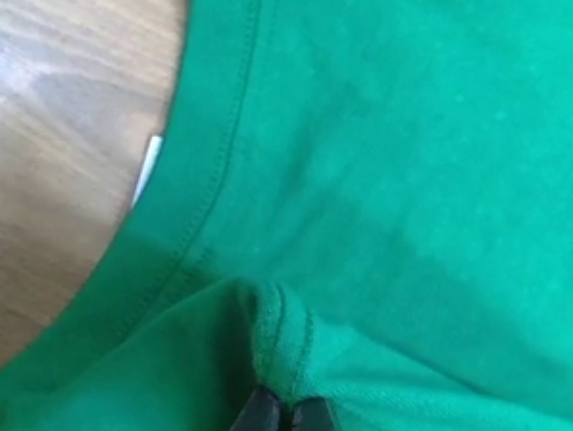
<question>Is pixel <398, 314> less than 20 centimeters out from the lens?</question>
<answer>no</answer>
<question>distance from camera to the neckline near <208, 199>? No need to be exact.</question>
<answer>around 23 centimeters</answer>
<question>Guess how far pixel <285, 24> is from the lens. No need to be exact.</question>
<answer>around 24 centimeters</answer>
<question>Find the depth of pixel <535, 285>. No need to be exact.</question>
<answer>around 29 centimeters</answer>
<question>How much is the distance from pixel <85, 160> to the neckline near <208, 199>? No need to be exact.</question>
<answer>around 4 centimeters</answer>
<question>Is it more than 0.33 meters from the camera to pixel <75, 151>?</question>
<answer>no</answer>
